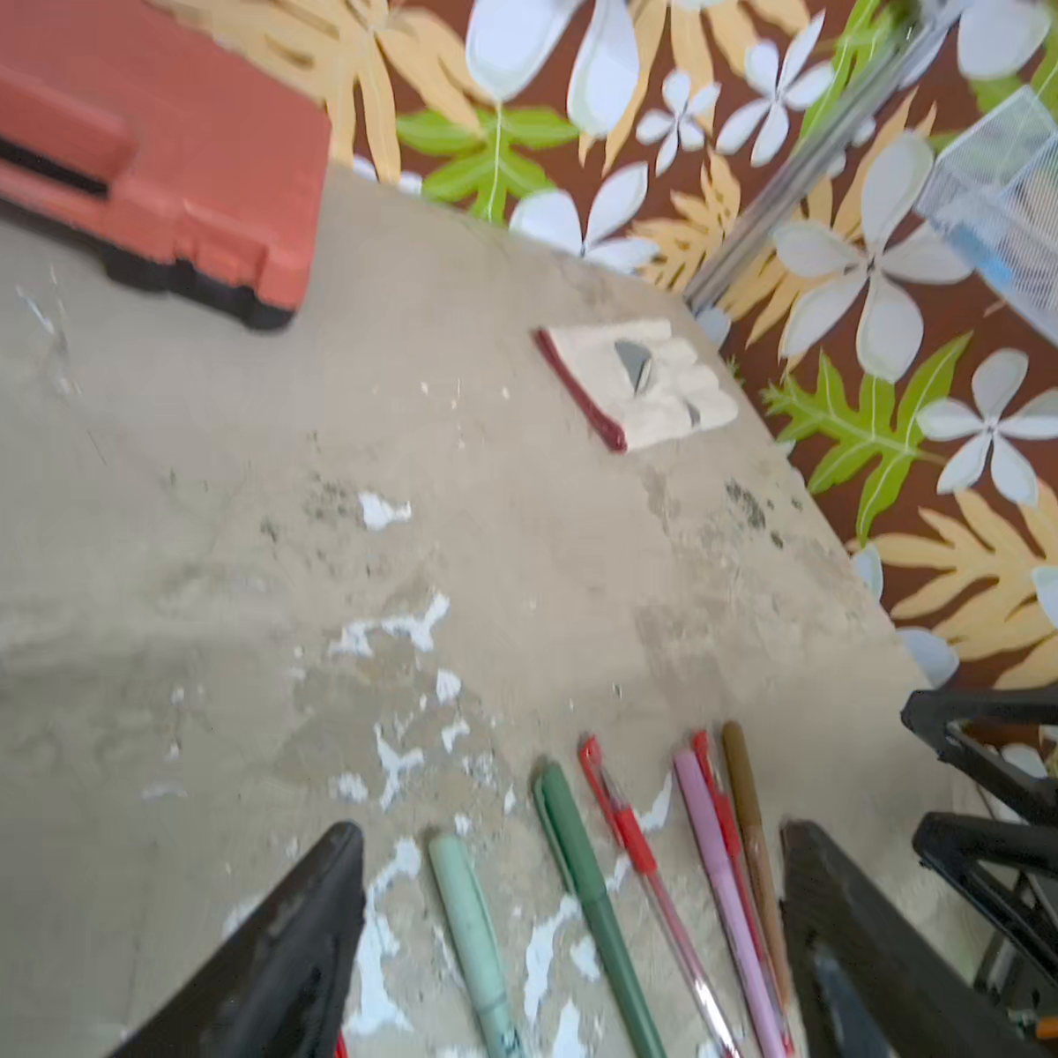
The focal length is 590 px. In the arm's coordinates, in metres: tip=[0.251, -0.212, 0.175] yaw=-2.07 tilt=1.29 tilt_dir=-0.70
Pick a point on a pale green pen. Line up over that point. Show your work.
Pale green pen: at (451, 865)
Going straight down, the gripper lands at: (278, 1002)
Gap right in the image ≈ 0.051 m
Gap up in the image ≈ 0.043 m
Image right, in the arm's axes = (cos(yaw), sin(yaw)) = (cos(-2.07), sin(-2.07)) = (-0.479, -0.878)
Image up, in the arm's axes = (-sin(yaw), cos(yaw)) = (0.878, -0.479)
Move = gap right · image right + gap up · image up = 0.051 · (-0.479, -0.878) + 0.043 · (0.878, -0.479) = (0.013, -0.065) m
Goal = tip + move = (0.251, -0.212) + (0.013, -0.065) = (0.264, -0.277) m
Distance to move = √(0.013² + (-0.065)²) = 0.066 m
Lined up to begin with (within 0.02 m)? 0.066 ≥ 0.02, so no
